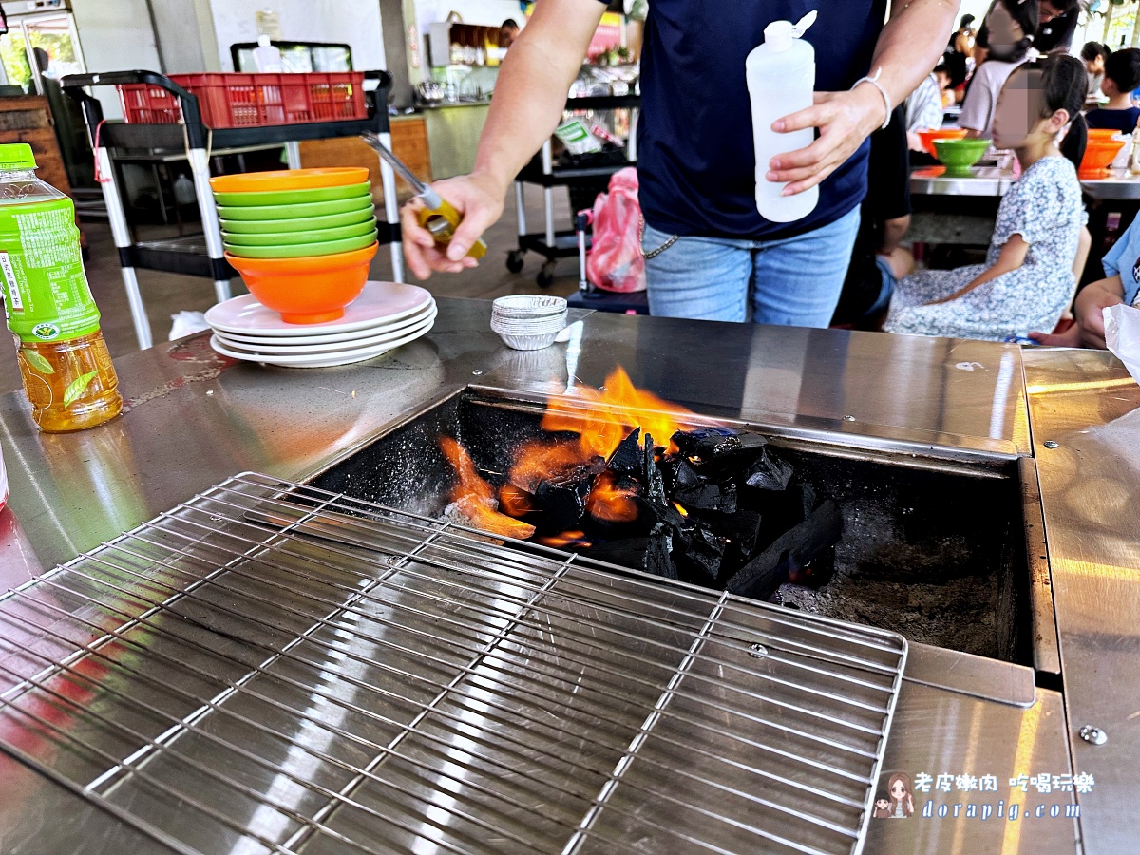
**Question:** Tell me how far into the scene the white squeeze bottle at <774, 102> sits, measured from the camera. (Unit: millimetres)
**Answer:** 1102 millimetres

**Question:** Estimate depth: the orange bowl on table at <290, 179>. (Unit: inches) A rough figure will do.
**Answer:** 42 inches

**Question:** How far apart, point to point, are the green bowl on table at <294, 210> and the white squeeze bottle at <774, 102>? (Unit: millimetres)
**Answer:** 510 millimetres

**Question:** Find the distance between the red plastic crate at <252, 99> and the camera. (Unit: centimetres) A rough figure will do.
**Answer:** 240 centimetres

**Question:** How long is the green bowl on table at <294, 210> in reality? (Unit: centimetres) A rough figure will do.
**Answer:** 16 centimetres

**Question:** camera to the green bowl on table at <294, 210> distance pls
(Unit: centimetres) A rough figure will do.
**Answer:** 105 centimetres

